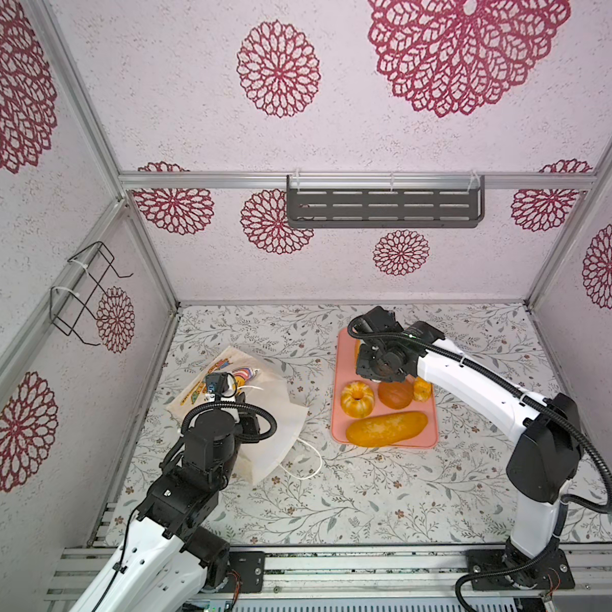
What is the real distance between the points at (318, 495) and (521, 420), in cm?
52.6
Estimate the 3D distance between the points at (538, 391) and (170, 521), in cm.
93.6
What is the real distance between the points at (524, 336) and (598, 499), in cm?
48.0
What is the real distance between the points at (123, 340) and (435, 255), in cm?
91.9
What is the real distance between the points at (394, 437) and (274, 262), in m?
0.63
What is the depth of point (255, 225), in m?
1.06
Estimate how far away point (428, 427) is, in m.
0.95
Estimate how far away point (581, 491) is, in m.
0.87
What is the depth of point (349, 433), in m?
0.90
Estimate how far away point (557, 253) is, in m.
1.11
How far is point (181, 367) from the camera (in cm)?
108.5
